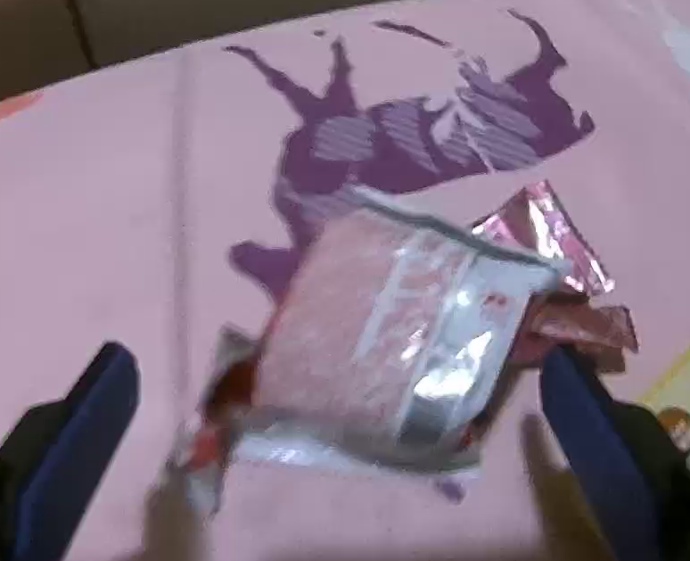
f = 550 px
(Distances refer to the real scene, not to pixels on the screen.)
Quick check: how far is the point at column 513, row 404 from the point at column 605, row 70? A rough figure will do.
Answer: 190 mm
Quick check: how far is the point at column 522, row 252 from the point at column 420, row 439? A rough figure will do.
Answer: 50 mm
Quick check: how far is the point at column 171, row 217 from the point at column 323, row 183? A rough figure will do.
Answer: 60 mm
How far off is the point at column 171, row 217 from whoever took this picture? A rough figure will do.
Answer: 203 mm
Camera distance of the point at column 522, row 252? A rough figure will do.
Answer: 129 mm
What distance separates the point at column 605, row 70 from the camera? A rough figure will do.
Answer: 248 mm
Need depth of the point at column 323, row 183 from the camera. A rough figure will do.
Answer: 209 mm
